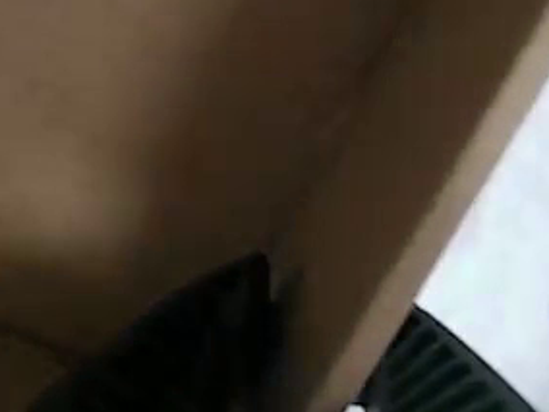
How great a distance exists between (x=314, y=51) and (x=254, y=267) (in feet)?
0.12

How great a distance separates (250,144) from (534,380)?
0.06m

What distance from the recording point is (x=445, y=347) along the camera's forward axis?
0.372ft

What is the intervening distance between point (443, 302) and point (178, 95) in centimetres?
5.6

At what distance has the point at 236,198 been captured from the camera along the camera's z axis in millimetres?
148

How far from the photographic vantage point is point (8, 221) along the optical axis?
0.492ft

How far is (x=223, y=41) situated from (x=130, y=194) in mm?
31

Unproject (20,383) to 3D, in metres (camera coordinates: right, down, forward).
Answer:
(-0.042, 0.030, 0.150)

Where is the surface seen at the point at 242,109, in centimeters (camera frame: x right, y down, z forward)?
(-0.5, -1.6, 14.2)

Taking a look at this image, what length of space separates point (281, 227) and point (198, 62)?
3.1 cm

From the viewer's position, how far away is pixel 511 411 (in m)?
0.10

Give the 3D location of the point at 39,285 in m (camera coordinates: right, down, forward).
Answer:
(-0.040, 0.014, 0.154)

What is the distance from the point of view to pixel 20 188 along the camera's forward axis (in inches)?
5.83

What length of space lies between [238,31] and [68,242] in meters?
0.05

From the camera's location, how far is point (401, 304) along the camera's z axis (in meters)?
0.10

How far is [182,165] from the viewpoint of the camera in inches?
5.75

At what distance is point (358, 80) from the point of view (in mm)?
139

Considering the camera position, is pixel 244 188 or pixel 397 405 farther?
pixel 244 188

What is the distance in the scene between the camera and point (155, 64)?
14.0cm
